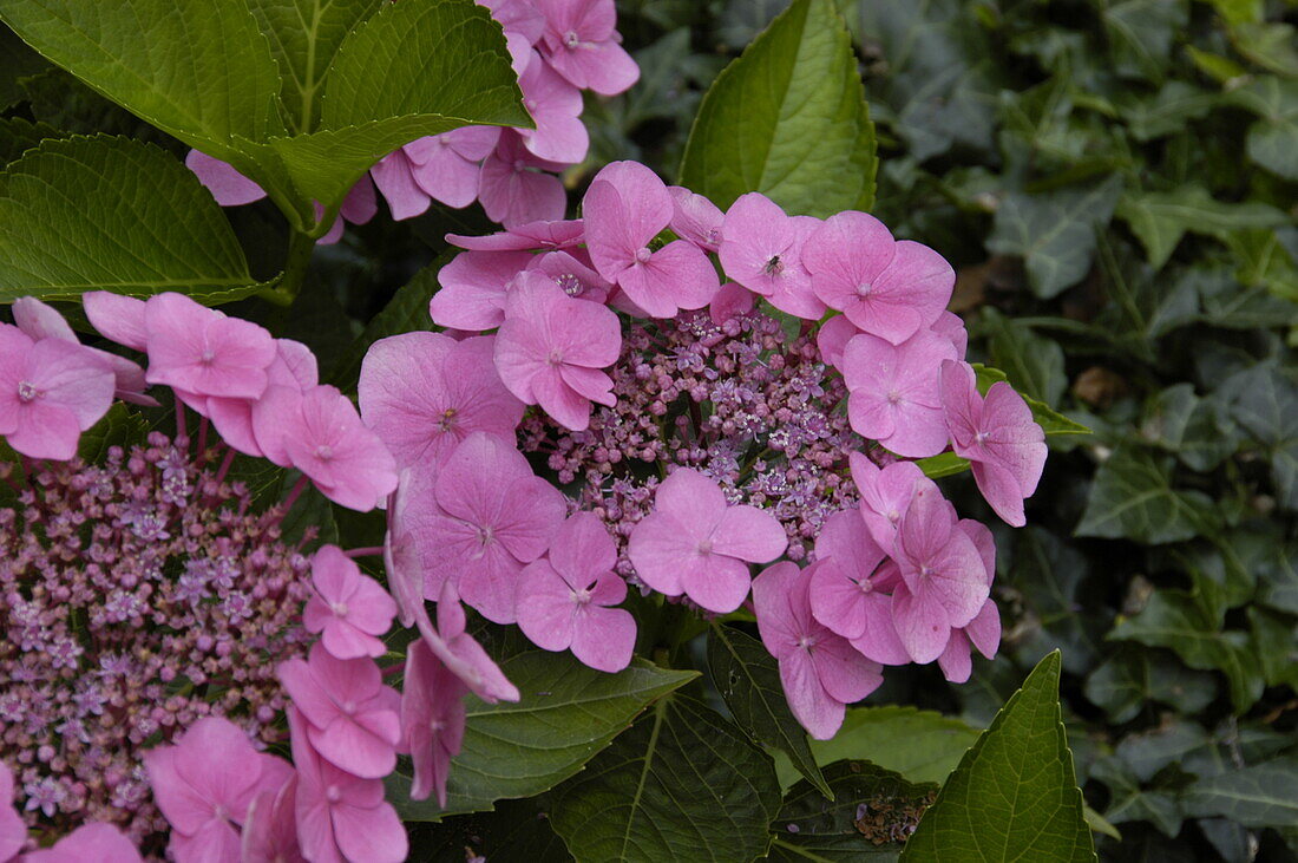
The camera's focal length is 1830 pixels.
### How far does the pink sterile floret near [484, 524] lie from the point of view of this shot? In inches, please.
16.5 in.

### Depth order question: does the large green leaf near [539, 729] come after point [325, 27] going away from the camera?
No.

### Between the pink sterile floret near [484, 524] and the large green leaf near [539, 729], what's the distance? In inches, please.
1.9 in.

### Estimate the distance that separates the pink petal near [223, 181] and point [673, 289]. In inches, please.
5.4 in.

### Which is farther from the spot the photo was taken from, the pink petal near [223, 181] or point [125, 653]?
The pink petal near [223, 181].

